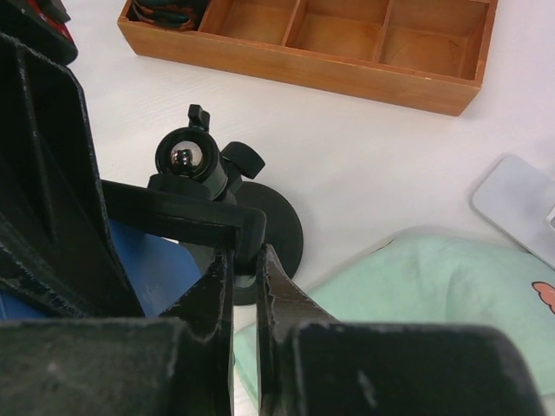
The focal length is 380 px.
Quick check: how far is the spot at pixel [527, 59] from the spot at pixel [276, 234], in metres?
around 0.299 metres
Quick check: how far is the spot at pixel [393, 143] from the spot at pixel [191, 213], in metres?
around 0.277 metres
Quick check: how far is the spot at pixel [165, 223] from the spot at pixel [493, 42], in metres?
around 0.398 metres
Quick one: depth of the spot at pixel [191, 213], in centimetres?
around 13.2 centimetres
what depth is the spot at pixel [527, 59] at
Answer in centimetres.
around 37.9 centimetres
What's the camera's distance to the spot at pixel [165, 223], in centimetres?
around 13.0 centimetres
